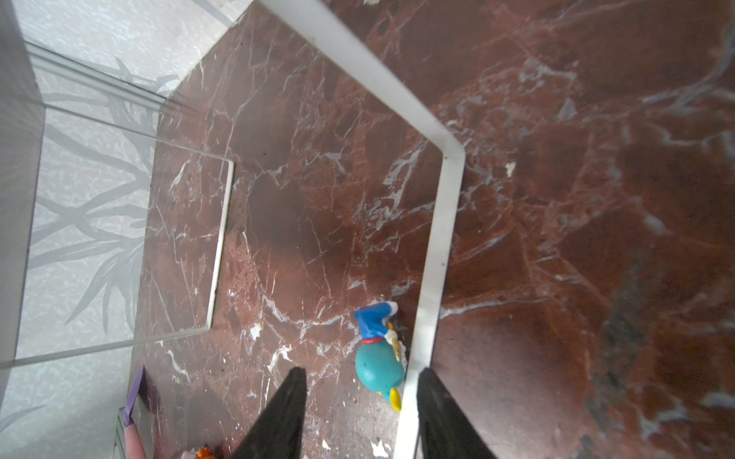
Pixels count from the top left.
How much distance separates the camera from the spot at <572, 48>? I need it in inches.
Estimated at 4.4 inches.
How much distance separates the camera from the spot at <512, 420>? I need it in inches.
Estimated at 4.5 inches.
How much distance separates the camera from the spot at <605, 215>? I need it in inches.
Estimated at 3.9 inches.
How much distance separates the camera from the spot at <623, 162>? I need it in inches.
Estimated at 3.8 inches.
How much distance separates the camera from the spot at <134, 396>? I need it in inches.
Estimated at 19.1 inches.
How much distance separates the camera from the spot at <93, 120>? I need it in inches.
Estimated at 23.3 inches.
